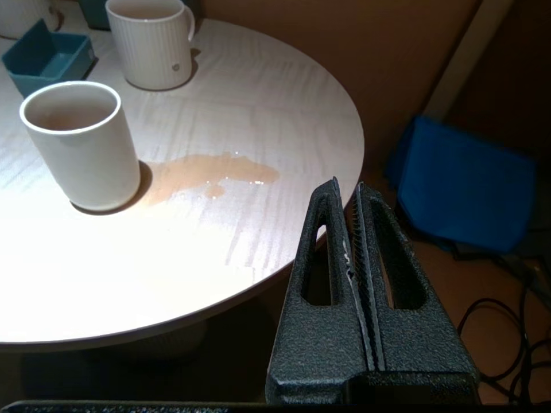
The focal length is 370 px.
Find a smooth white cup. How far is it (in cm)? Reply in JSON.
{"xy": [82, 144], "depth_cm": 29.2}
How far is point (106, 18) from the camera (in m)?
0.574
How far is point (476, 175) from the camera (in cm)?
77.4
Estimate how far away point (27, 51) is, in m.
0.459
